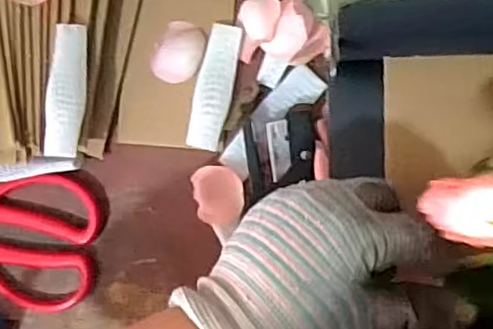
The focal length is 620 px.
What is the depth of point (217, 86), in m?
0.43
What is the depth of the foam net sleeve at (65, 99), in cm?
41.7
